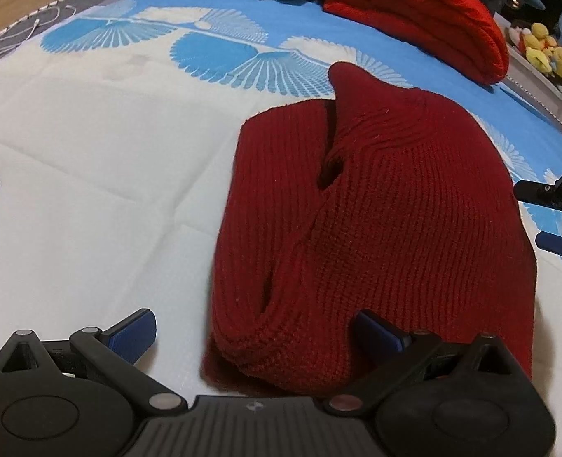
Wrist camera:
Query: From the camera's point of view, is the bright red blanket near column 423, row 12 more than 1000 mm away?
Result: no
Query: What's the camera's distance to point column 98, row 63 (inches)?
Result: Somewhere near 13.3 in.
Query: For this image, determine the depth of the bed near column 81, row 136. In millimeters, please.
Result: Estimated at 255 mm.
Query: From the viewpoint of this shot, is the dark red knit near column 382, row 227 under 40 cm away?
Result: yes
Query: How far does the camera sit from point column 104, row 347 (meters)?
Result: Approximately 0.079 m.
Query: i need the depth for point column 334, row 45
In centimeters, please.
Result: The depth is 52.7 cm.
